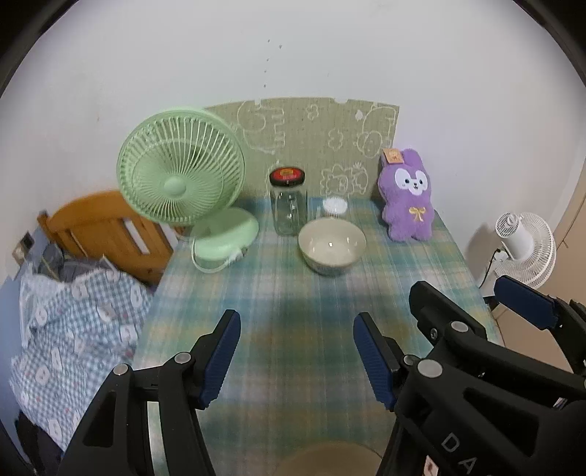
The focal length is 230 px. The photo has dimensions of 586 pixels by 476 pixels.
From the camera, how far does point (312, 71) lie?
0.35 metres

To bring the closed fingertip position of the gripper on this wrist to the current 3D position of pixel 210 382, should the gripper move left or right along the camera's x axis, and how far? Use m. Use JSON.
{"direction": "left", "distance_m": 0.031}

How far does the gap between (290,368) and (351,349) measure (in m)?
0.10

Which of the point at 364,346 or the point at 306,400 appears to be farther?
the point at 306,400

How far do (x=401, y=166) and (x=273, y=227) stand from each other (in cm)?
33.4

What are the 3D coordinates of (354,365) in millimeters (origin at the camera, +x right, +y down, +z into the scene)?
(89, 167, 305)

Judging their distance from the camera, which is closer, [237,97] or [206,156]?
[206,156]

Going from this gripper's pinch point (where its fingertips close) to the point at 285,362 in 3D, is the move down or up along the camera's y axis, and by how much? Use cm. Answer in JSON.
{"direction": "down", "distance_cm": 12.7}

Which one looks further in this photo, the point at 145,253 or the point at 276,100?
the point at 145,253

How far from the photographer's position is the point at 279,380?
29.4 cm

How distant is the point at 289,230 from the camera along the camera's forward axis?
1.589ft

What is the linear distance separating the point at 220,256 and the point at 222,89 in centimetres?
37.4

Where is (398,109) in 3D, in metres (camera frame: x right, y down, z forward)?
(0.235, -0.333, 0.395)

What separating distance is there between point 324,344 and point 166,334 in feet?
0.92

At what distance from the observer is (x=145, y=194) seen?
0.28 m

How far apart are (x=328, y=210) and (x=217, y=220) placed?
242 millimetres

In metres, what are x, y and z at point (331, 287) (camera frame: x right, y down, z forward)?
(0.065, 0.060, 0.405)

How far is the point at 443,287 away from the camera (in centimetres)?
38.7

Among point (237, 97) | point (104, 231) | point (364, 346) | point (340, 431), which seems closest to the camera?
point (364, 346)

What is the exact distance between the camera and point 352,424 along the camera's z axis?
24.0cm

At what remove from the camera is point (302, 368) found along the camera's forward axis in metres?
0.31

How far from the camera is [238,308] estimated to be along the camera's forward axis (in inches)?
15.04

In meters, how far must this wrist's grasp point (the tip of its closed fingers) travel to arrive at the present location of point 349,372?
0.23

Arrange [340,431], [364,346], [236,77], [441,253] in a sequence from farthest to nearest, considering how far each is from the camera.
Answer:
[441,253]
[236,77]
[340,431]
[364,346]

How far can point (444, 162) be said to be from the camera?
1.557ft

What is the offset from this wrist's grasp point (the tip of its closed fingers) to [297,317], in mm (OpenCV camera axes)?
(4, 70, 237)

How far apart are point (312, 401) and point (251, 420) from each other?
0.302ft
